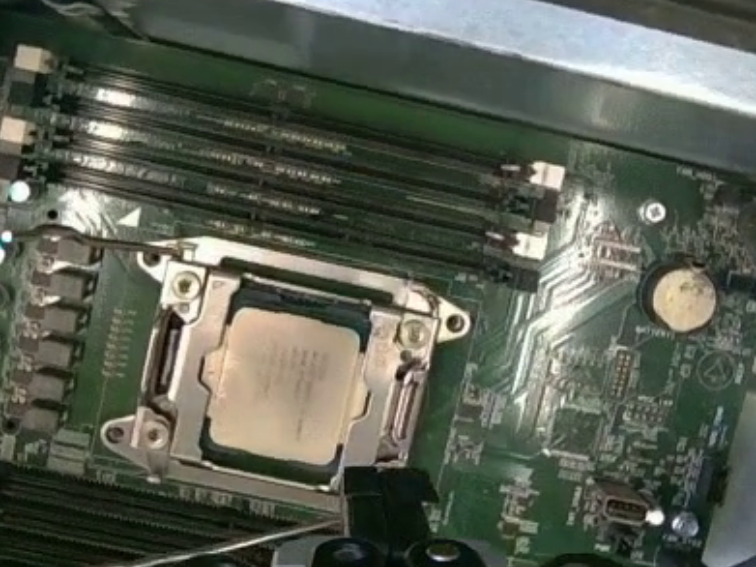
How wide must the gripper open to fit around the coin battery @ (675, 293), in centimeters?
2.4 cm
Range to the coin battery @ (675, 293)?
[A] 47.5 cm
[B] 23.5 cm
B
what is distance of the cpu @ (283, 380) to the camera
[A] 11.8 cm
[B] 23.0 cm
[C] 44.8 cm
B
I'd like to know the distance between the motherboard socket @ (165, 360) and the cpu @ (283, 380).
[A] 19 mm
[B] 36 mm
B
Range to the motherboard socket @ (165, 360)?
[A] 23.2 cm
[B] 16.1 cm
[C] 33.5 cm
A
